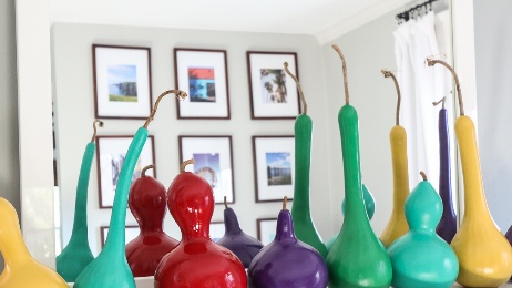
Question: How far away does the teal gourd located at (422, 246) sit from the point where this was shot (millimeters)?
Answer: about 1453 millimeters

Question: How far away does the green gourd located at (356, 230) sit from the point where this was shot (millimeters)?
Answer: about 1429 millimeters

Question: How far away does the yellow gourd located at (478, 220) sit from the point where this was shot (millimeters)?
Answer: about 1510 millimeters

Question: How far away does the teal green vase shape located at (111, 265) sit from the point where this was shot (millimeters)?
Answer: about 1295 millimeters

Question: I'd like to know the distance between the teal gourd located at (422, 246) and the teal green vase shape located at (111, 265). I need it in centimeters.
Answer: about 47.5 centimeters

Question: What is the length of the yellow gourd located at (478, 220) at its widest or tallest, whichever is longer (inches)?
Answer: about 14.0 inches

